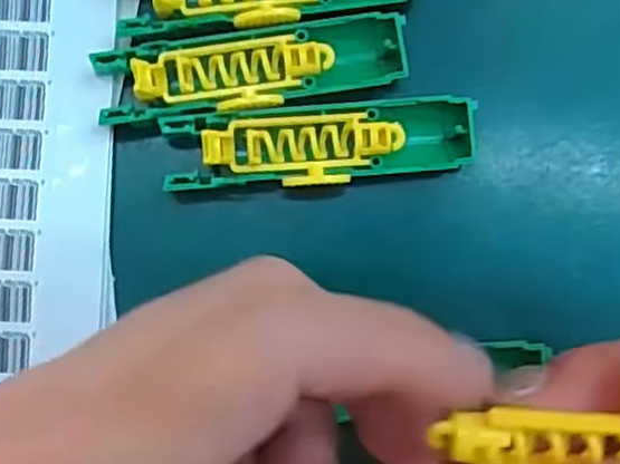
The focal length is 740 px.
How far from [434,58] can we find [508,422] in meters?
0.105

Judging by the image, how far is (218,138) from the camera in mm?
181

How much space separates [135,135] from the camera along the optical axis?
7.70 inches

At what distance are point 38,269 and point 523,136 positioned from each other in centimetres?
13.1

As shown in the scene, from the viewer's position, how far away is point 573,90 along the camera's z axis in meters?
0.201

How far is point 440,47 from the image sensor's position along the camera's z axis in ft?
0.637

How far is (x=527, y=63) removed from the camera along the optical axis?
7.85 inches

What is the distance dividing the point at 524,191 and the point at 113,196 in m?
0.108

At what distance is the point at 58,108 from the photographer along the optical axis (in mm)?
191

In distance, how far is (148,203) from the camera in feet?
0.640

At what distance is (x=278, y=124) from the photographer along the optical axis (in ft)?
0.602

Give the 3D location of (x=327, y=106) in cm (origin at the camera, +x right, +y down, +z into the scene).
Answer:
(0.4, -3.2, 18.7)

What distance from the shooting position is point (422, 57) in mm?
193

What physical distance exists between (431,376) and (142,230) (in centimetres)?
9.9

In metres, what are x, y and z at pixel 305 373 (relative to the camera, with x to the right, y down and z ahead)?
(-0.001, 0.020, 0.105)

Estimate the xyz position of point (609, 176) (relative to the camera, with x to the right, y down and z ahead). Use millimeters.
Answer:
(79, -15, 199)
